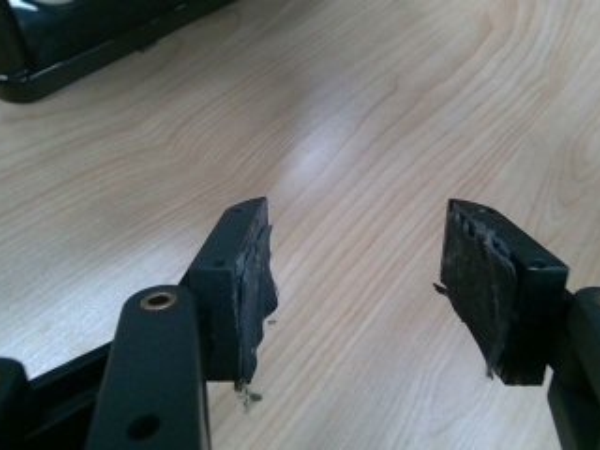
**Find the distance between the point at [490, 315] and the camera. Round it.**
3 in.

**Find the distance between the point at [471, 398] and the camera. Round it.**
7 in.

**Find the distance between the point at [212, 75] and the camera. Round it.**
8 in.

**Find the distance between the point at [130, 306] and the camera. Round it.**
3 in.

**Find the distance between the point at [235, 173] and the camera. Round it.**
8 in.

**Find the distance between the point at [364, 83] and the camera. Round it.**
10 in.

